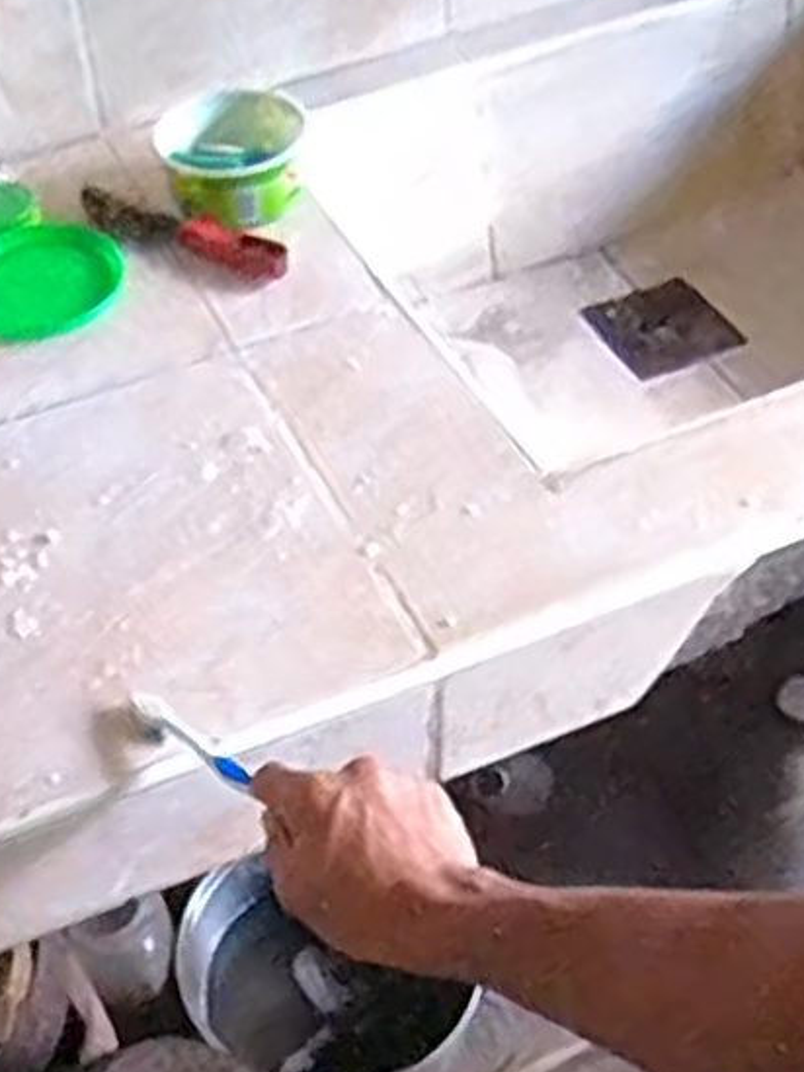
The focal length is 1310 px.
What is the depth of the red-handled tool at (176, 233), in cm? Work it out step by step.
Edges: (80, 200), (288, 270)
Actual size across the line of sight ≈ 15.7 cm
Size in the image = √((288 − 80)² + (270 − 200)²) = 219 px
Depth = focal length × actual size ÷ size in the image = 1310 × 15.7 ÷ 219 = 93.9 cm
